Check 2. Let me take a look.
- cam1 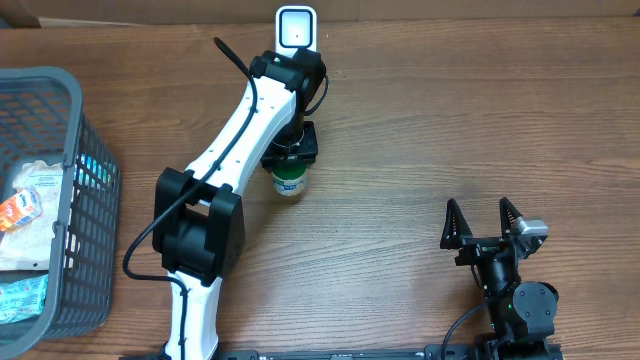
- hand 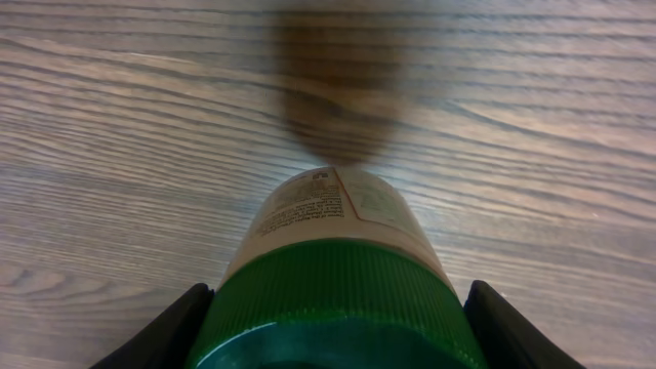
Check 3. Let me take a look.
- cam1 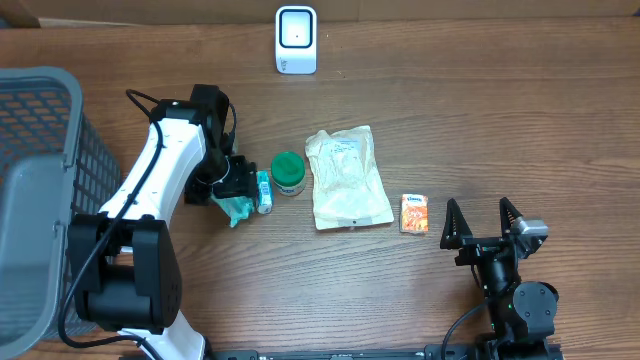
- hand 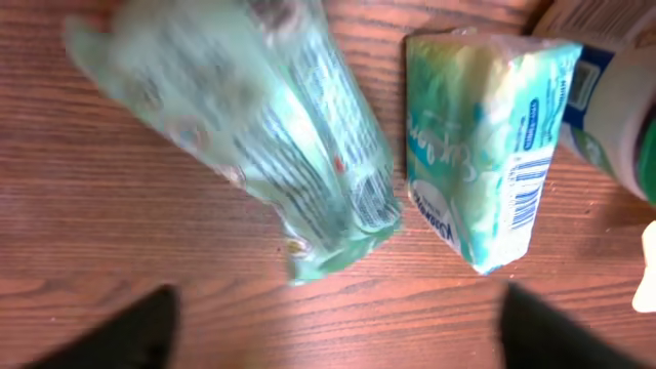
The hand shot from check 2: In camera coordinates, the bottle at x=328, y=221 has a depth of 84 mm.
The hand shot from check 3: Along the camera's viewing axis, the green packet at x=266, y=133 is 110 mm out.
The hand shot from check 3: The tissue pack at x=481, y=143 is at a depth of 94 mm.
